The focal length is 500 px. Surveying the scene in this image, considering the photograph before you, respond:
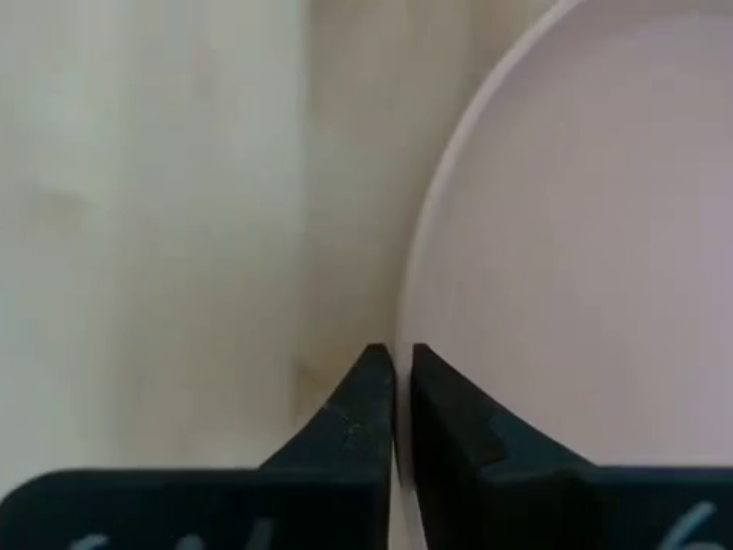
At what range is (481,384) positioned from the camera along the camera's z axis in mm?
125

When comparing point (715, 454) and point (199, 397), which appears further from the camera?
point (715, 454)

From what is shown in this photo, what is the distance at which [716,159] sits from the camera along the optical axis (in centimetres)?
13.8

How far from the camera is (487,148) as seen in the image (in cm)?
12.1

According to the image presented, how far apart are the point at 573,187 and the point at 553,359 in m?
0.04

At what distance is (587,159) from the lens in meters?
0.13

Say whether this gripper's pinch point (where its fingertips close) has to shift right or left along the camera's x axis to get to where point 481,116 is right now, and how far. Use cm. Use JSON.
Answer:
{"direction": "right", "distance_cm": 2.0}

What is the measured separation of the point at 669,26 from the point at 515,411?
0.11 meters

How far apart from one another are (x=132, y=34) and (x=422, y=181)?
7.9cm

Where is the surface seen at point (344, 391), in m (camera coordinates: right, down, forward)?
(-0.004, 0.019, 0.081)

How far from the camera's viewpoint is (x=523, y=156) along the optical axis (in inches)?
4.89

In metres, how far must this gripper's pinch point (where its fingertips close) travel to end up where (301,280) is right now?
0.03

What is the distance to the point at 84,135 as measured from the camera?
0.382 feet

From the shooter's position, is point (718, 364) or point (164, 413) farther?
point (718, 364)

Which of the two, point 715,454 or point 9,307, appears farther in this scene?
point 715,454

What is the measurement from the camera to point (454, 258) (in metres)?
0.12

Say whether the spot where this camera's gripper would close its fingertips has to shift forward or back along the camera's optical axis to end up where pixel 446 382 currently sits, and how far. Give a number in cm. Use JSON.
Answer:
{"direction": "back", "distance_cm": 2.4}

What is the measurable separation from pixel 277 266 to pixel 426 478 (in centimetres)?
6.3

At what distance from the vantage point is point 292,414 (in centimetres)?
12.5

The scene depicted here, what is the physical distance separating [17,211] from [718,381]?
0.19 metres

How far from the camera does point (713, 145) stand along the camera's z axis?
138 mm

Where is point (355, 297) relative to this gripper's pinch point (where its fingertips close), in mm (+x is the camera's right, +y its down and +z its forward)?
(-10, -14, 18)

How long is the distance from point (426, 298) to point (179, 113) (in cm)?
7.5

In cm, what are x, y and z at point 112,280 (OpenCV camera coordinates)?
(-6.1, 0.1, 11.8)

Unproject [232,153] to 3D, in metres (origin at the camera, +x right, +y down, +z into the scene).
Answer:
(-0.033, -0.030, 0.122)
